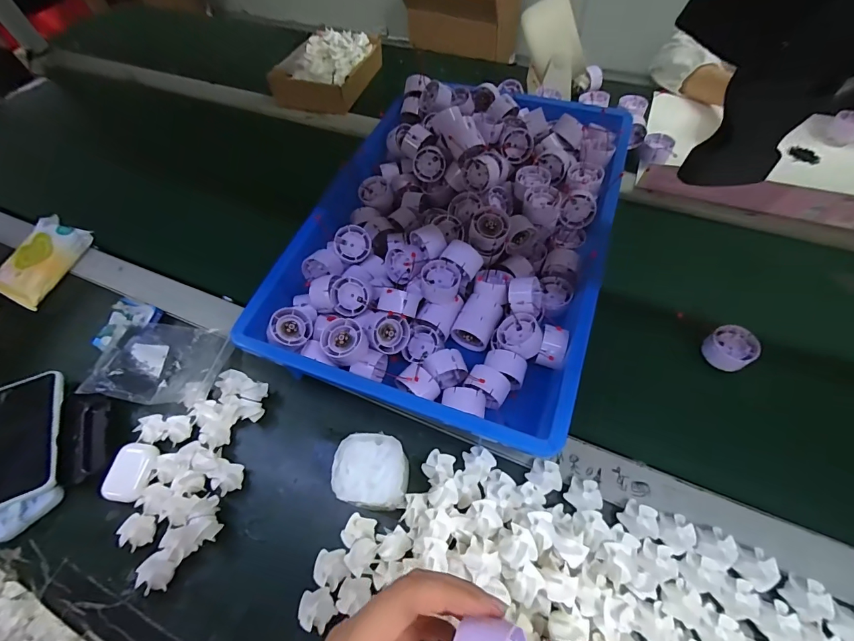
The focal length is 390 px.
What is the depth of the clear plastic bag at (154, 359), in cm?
48.6
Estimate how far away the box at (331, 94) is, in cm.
80.9
